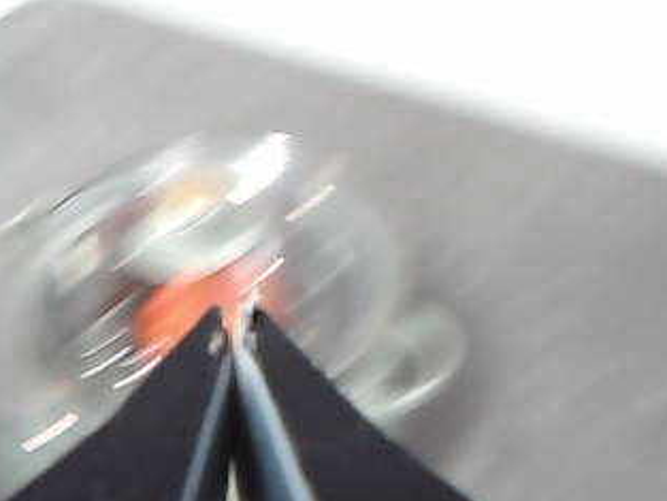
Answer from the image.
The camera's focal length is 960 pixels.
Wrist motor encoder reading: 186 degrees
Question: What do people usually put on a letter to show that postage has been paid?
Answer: A postage stamp

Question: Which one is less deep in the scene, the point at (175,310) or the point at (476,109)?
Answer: The point at (175,310)

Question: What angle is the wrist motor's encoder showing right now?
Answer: 186 degrees

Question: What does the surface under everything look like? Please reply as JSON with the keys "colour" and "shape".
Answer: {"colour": "grey", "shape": "flat"}

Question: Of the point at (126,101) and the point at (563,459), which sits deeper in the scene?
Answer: The point at (126,101)

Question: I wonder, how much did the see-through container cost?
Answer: Can't tell from a photo.

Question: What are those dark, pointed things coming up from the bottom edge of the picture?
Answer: They are the gripper's two fingers.

